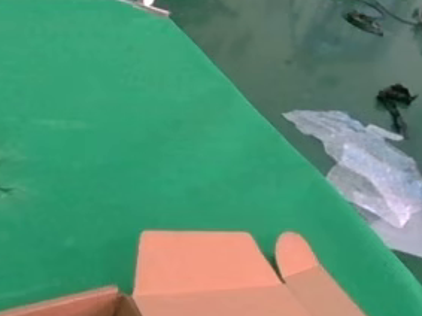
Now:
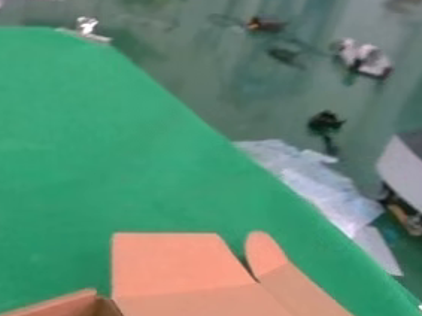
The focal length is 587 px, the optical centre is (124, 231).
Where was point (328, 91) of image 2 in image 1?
[405, 62]
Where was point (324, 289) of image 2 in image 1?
[350, 296]
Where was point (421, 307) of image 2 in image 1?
out of view
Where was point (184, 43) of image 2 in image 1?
[256, 1]
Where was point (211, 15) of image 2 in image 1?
out of view
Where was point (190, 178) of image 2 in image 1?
[231, 168]
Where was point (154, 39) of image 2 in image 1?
out of view
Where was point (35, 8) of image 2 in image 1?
out of view
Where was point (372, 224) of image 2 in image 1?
out of view
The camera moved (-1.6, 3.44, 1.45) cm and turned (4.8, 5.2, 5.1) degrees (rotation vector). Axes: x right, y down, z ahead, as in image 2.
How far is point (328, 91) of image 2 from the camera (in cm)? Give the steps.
In image 1: (405, 62)
Lens distortion: small
With the camera's turn undone = (405, 62) rotated by (-4.8, -5.2, -5.1) degrees = (324, 99)
Disparity in y = 99 − 91 = 8 px, too small to triangulate
Depth ≈ 316.6 cm
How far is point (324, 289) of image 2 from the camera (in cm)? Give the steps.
In image 1: (350, 296)
Lens distortion: small
With the camera's turn undone = (350, 296) rotated by (-4.8, -5.2, -5.1) degrees = (300, 326)
Disparity in y = 326 − 289 = 37 px
Pixels from centre = 326 − 231 = 95 px
Depth = (focal length × move down − pixels from centre × move ahead) ÷ disparity = (587 × 3.44 − 95 × 1.45) ÷ 37 = (2019.28 − 137.75) ÷ 37 = 1881.53 ÷ 37 = 50.9 cm
